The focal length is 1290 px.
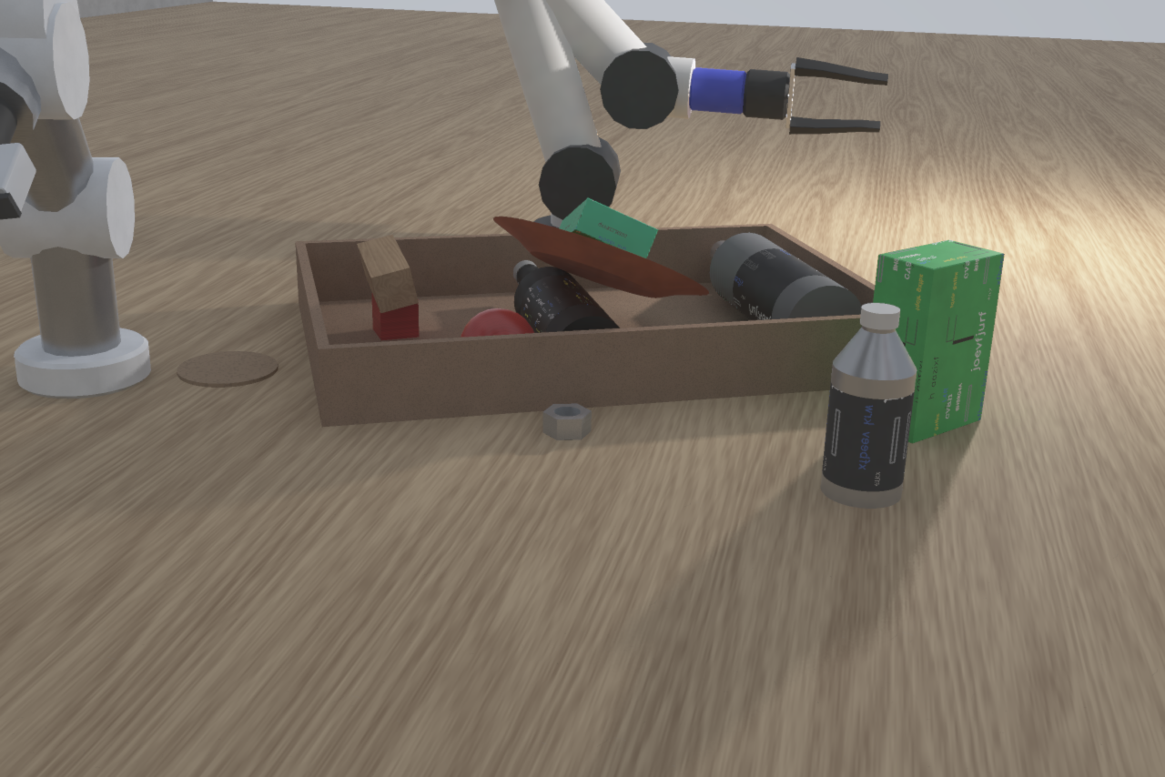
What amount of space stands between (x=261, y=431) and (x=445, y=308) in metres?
0.401

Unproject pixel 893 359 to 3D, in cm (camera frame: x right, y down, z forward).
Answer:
(24.4, -2.2, 101.0)

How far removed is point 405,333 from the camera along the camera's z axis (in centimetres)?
141.1

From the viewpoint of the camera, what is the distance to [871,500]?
1.041 m

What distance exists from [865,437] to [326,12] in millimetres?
5008

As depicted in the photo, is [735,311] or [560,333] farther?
[735,311]

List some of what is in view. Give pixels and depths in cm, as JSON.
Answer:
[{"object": "nut", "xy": [567, 421], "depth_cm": 115.5}, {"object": "cube", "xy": [396, 322], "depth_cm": 140.3}]

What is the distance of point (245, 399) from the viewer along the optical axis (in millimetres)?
1236

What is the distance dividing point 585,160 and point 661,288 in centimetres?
45.4

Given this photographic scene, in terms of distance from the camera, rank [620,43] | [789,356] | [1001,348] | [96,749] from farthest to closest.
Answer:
[620,43]
[1001,348]
[789,356]
[96,749]

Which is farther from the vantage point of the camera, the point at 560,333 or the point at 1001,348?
the point at 1001,348

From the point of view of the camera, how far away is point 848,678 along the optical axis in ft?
2.661

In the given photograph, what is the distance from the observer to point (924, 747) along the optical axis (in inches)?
29.35

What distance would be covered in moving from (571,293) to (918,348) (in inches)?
14.28

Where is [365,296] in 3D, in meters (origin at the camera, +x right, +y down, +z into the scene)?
(-0.260, -0.111, 1.546)

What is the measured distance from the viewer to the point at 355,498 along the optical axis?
1.039 metres

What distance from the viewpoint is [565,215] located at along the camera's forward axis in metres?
1.747

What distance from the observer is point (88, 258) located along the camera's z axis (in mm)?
1214
